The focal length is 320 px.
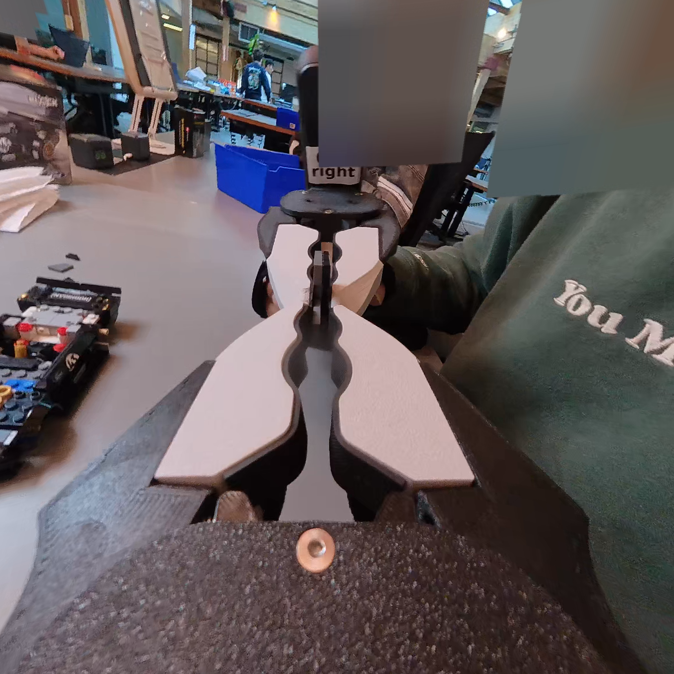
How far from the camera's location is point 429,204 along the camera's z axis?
1.055 m

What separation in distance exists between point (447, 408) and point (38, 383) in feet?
0.754

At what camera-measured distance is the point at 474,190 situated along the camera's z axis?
10.349ft

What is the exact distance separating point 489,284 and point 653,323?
0.616 feet

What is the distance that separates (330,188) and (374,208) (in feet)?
0.163

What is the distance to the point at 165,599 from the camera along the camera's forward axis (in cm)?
4.3

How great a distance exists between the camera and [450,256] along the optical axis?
1.251 ft

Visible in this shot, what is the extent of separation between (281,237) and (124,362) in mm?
169

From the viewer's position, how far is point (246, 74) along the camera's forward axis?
327.3cm

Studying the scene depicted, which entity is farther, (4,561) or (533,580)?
(4,561)

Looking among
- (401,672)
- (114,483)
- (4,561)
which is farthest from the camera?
(4,561)

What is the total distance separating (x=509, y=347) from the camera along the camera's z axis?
9.24 inches

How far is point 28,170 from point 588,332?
620 mm

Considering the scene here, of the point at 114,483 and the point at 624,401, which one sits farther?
the point at 624,401

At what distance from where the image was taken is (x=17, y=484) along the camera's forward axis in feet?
0.530

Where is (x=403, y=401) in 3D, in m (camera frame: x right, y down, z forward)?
(0.017, 0.016, 0.083)

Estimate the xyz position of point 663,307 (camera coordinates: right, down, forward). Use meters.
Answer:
(0.153, -0.015, 0.157)

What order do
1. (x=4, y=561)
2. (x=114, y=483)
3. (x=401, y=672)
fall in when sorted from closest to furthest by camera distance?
(x=401, y=672)
(x=114, y=483)
(x=4, y=561)

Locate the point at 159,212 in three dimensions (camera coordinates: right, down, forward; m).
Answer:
(-0.308, -0.217, 0.526)

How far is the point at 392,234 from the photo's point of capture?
197 millimetres

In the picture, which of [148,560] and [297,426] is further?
[297,426]

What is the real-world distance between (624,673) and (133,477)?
81mm

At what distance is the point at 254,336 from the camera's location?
10.3 cm
